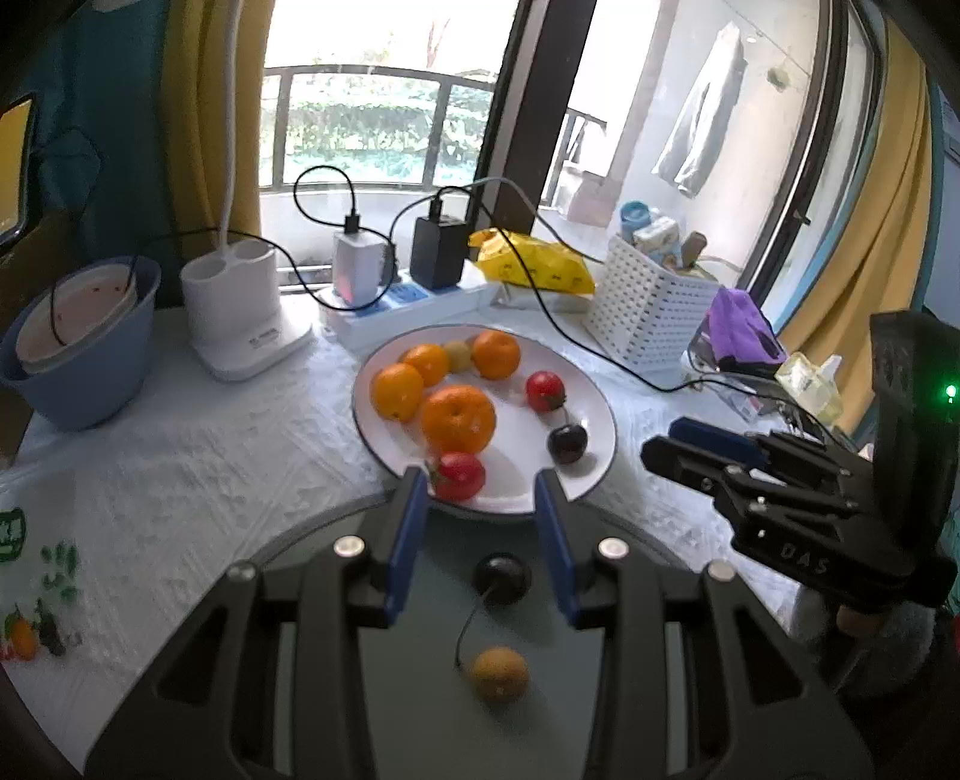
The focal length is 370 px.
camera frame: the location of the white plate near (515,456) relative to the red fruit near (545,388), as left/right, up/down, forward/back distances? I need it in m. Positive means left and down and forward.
(0.024, 0.045, -0.022)
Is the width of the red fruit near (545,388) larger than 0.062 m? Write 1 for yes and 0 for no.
0
